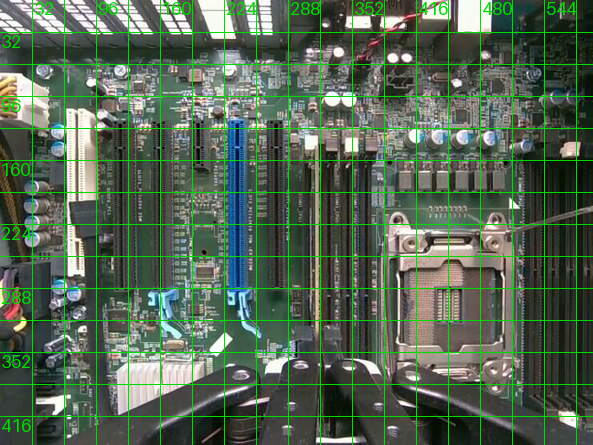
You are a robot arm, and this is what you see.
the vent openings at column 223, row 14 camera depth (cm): 17.1
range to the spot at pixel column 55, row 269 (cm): 19.6
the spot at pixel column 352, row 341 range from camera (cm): 20.0
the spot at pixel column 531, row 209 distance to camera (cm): 20.5
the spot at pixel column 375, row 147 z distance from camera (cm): 18.3
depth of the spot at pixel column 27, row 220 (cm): 19.1
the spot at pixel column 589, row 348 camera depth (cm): 20.5
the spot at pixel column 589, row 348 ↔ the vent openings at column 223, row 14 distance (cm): 26.5
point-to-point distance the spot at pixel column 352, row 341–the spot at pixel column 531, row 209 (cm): 12.6
